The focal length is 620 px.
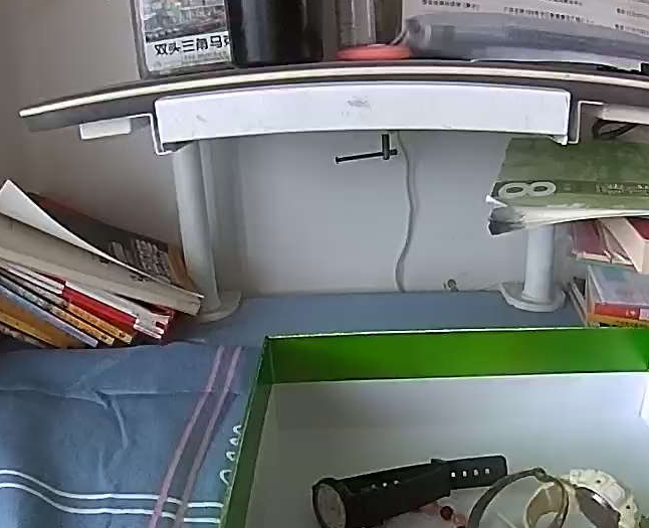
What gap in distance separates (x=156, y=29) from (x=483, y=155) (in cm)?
35.3

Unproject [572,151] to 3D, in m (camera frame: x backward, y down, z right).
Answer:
(-0.494, -0.103, 0.207)

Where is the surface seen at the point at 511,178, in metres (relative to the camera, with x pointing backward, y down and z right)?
(-0.457, -0.069, 0.141)

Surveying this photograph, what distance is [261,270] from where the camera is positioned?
2.270ft

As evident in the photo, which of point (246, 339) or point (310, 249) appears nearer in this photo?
point (246, 339)

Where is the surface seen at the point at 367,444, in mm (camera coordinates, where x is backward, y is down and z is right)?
(-396, 118, 28)

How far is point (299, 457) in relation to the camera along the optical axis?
1.263 feet

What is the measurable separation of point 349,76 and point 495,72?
0.276 ft

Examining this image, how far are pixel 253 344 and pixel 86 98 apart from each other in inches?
11.00

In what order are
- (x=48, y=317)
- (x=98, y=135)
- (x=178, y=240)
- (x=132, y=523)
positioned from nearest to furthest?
(x=132, y=523)
(x=98, y=135)
(x=48, y=317)
(x=178, y=240)

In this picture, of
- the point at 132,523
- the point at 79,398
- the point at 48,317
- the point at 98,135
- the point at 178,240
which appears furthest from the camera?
the point at 178,240

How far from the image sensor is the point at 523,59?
1.266ft

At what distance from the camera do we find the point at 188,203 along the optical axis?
592 mm

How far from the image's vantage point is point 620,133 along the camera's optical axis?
1.756ft

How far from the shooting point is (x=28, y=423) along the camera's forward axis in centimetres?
43.5

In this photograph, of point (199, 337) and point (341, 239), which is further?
point (341, 239)

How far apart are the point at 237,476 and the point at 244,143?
1.453 feet

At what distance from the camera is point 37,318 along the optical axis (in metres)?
0.54

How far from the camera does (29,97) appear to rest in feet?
2.07

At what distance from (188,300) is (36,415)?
175 mm

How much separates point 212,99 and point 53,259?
0.804 ft

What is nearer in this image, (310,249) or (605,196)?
(605,196)

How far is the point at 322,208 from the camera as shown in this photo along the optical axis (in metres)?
0.67
